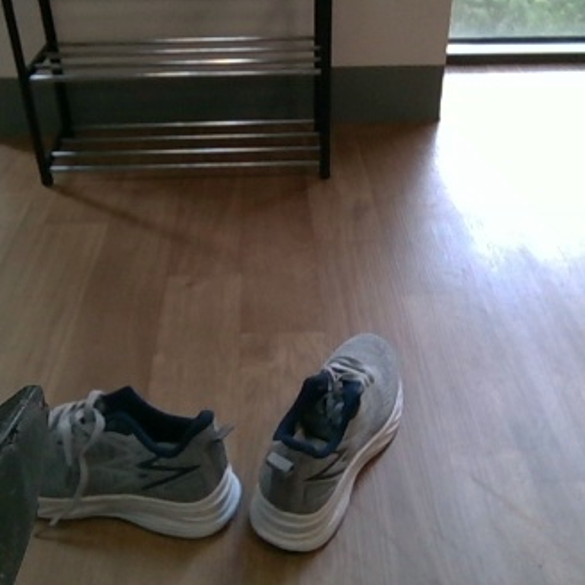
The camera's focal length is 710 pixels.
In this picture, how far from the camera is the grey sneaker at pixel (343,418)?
approx. 64.3 centimetres

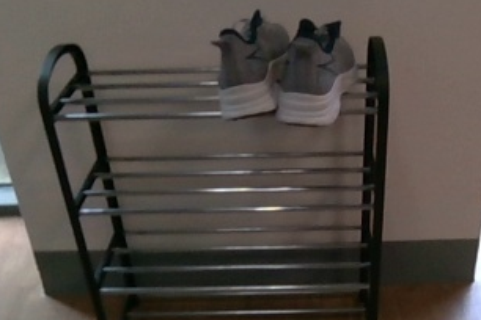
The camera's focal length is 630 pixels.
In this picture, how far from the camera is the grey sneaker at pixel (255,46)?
approx. 83.7 centimetres

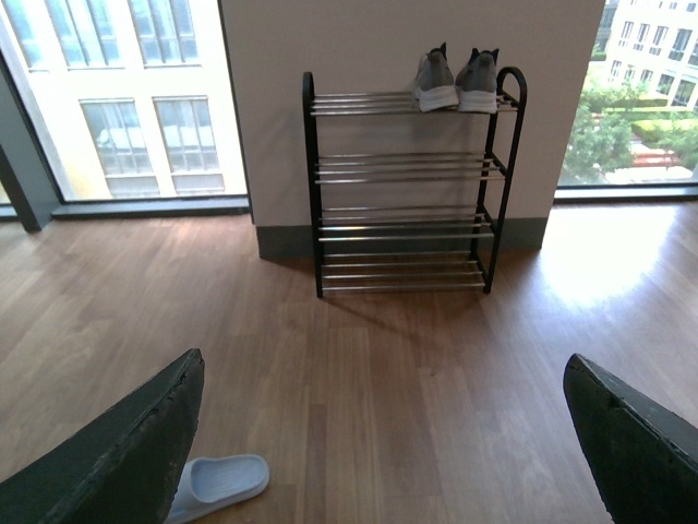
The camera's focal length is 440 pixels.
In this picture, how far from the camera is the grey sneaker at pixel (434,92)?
approx. 91.7 centimetres

